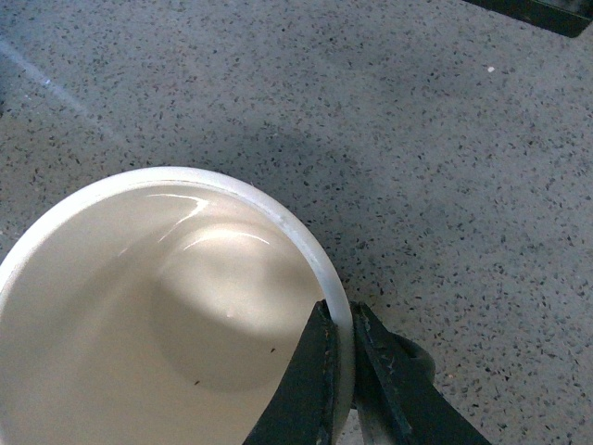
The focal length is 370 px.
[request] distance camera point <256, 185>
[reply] approx. 0.199 meters
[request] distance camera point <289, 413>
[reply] approx. 0.063 meters
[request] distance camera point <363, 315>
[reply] approx. 0.090 meters
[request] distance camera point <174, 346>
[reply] approx. 0.153 meters
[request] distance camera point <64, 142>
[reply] approx. 0.211 meters
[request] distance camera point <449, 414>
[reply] approx. 0.063 meters
